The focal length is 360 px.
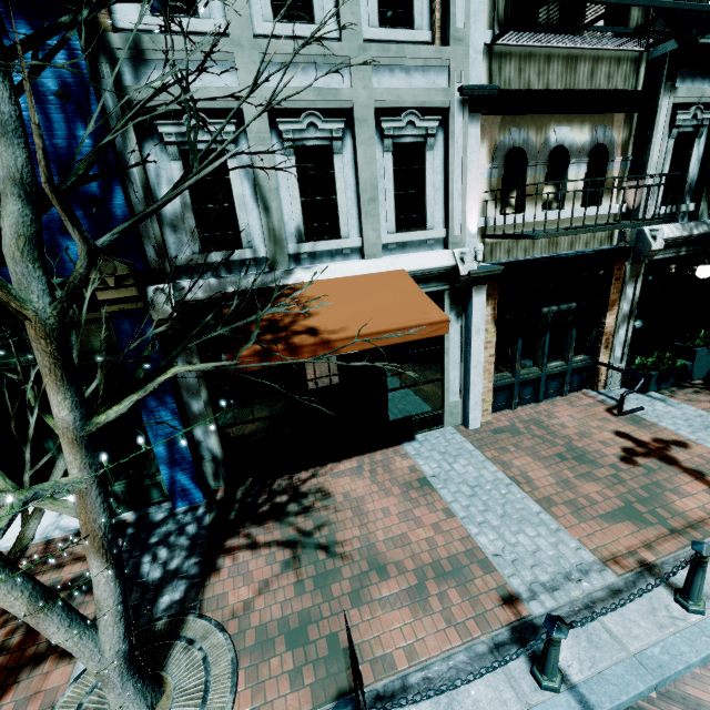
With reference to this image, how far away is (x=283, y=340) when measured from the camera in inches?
177

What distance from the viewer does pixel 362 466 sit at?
6.81m

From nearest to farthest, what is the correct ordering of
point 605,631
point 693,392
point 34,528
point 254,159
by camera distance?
point 34,528 < point 605,631 < point 254,159 < point 693,392

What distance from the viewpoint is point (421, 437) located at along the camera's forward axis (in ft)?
24.6

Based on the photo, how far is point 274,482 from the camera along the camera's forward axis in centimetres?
661

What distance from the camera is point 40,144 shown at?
5.06 feet

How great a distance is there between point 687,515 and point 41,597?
7.67 m

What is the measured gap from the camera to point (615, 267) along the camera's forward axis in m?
7.65

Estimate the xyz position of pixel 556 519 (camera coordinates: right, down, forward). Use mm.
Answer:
(2993, 2449, 5277)

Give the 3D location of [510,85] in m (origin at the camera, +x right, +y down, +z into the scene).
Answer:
(2.69, -4.65, 6.13)

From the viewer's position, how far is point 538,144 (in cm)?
662

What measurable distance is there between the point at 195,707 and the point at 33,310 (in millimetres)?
4005

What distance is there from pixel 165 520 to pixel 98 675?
116 inches

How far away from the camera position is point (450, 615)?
4.15 metres

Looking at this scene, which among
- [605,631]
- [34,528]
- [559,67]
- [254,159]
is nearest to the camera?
[34,528]

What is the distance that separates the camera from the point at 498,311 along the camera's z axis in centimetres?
736

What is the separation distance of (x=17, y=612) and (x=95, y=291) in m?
3.50

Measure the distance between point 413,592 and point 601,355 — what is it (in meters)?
7.07

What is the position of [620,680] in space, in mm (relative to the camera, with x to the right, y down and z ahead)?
(2561, 3139, 3422)

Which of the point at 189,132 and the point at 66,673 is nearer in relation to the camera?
the point at 189,132

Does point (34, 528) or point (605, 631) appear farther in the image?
point (605, 631)

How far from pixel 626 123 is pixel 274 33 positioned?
6.80m

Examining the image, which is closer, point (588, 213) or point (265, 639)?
point (265, 639)
